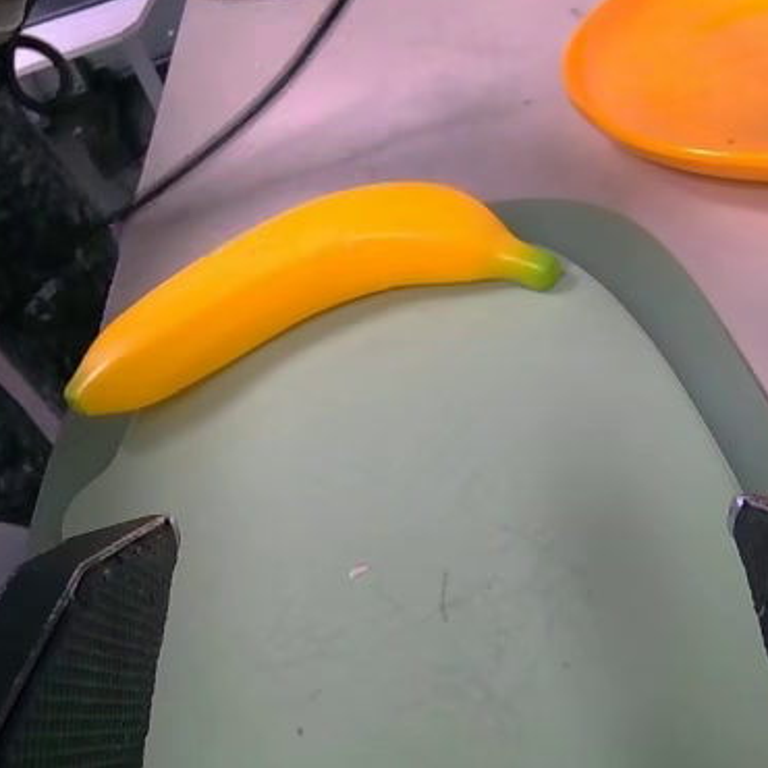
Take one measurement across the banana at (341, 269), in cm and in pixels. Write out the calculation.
Actual span ≈ 13.2 cm
Opposite edges: (94, 343), (500, 223)
Apparent span = √((500 − 94)² + (343 − 223)²) = 423 px
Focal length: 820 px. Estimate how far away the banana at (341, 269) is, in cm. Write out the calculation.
Depth = focal length × actual span ÷ apparent span = 820 × 13.2 ÷ 423 = 25.6 cm
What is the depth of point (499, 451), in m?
0.22
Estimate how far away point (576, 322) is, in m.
0.24
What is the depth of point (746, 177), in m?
0.25
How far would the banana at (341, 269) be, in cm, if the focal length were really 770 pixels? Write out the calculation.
Depth = focal length × actual span ÷ apparent span = 770 × 13.2 ÷ 423 = 24.0 cm
